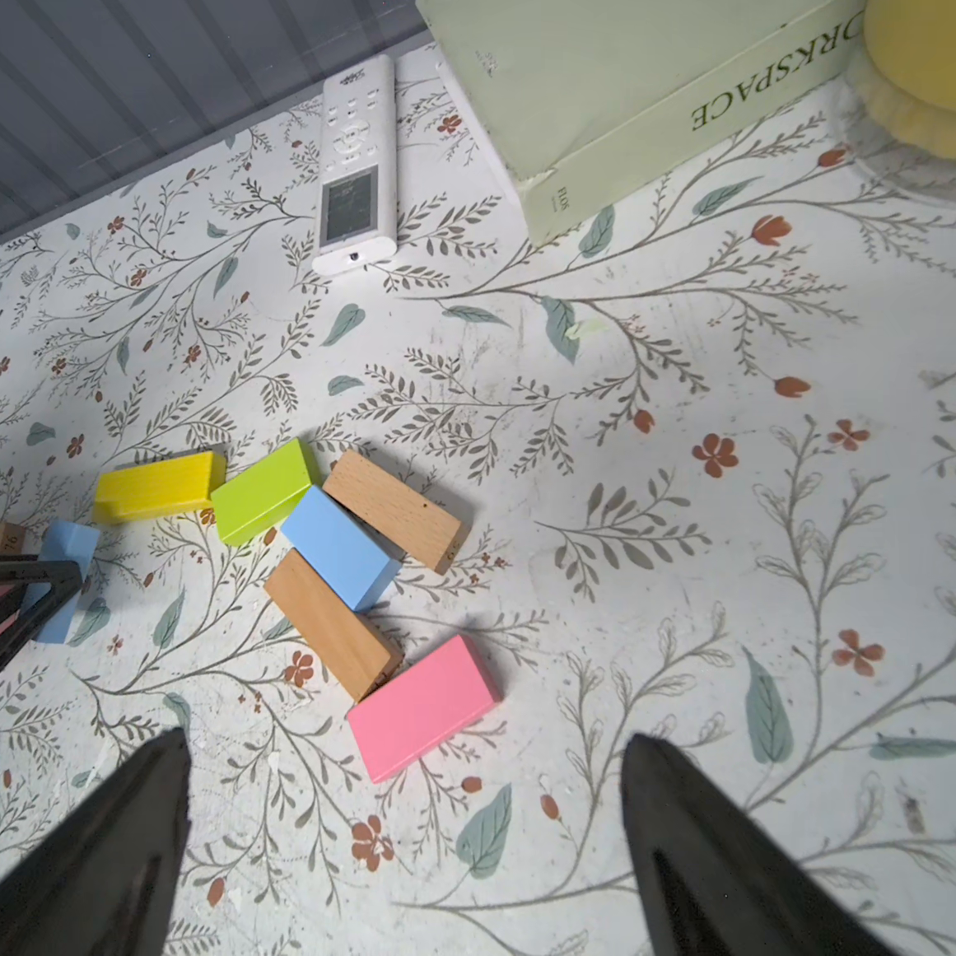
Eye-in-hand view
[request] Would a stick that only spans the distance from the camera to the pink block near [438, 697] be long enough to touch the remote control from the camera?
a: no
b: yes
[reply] a: no
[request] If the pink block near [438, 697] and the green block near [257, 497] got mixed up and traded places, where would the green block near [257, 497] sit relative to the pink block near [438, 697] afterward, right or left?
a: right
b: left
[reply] a: right
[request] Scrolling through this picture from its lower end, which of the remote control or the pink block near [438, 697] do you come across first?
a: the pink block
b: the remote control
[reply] a: the pink block
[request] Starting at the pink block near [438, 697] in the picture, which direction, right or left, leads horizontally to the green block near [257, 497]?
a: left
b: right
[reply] a: left
